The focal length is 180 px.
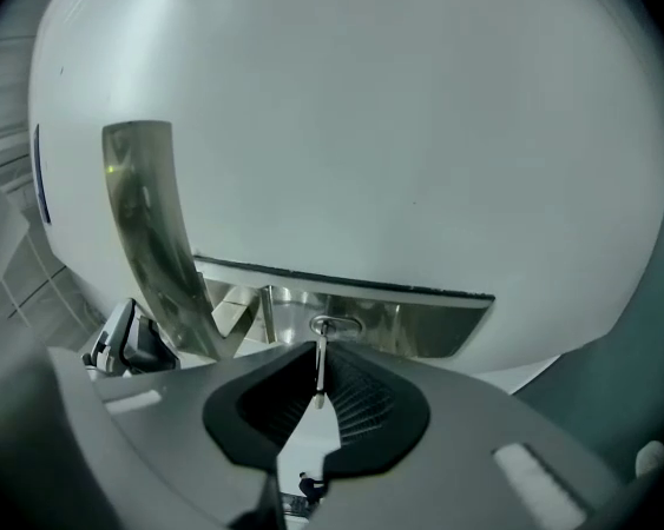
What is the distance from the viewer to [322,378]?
0.100 metres

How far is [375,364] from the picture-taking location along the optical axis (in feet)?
0.250

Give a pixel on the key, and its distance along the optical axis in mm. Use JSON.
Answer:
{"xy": [319, 382], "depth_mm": 98}

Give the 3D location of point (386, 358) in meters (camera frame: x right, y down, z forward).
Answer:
(0.027, 0.047, 0.082)

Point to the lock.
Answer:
[337,328]

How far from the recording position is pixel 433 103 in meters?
0.060

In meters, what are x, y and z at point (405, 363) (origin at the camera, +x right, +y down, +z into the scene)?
(0.034, 0.046, 0.075)

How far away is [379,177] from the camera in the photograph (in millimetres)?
81

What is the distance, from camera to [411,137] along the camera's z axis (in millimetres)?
70

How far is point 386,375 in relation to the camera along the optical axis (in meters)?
0.068

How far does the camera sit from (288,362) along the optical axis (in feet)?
0.267

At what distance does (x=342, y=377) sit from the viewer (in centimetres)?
8.7
